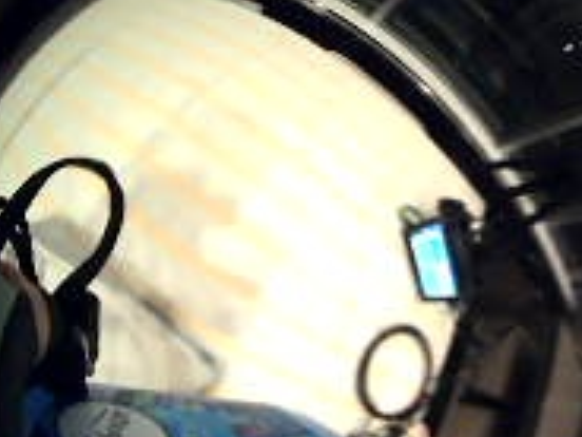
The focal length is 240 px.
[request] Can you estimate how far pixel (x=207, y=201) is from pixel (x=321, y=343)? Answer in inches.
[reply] about 9.2in
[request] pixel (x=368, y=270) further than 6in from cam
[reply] yep
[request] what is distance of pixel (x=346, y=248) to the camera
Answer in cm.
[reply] about 33.2cm
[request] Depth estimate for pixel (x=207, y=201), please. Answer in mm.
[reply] about 302mm
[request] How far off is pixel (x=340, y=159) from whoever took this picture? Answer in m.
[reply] about 0.377m
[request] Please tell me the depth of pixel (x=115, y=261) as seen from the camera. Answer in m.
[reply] about 0.249m
